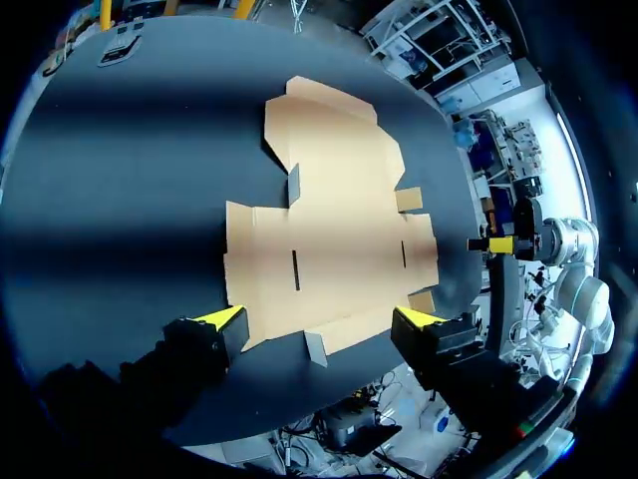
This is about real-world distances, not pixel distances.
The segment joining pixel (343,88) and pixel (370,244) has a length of 0.293 m.
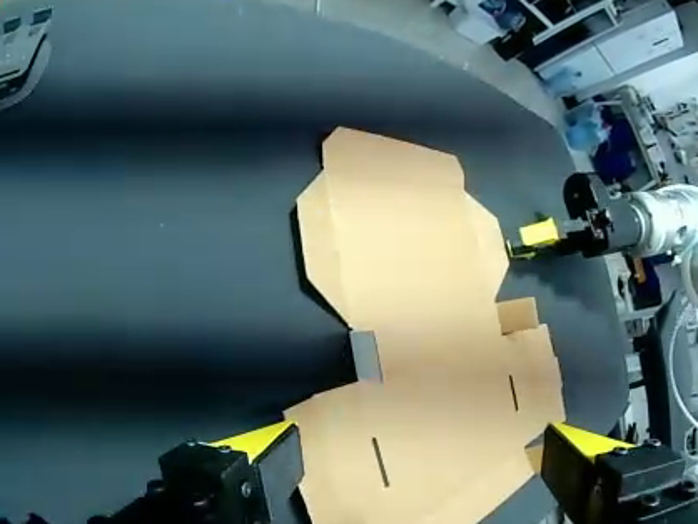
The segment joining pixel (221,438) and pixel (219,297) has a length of 0.090 m.
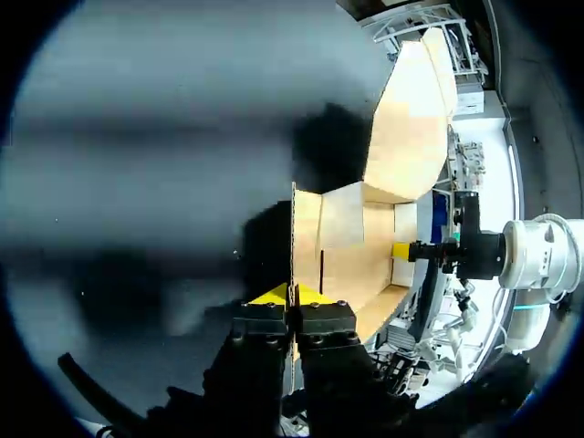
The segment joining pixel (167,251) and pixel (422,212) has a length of 0.550 m.
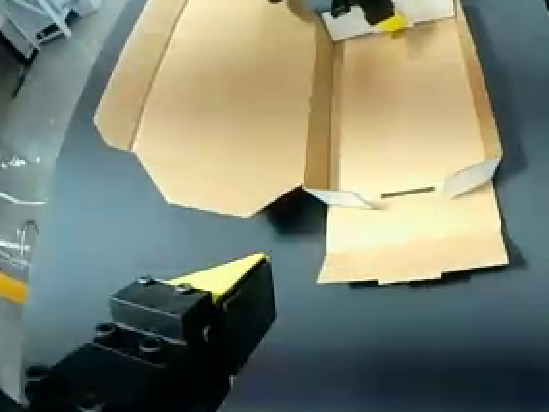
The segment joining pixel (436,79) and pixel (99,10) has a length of 3.012 m.
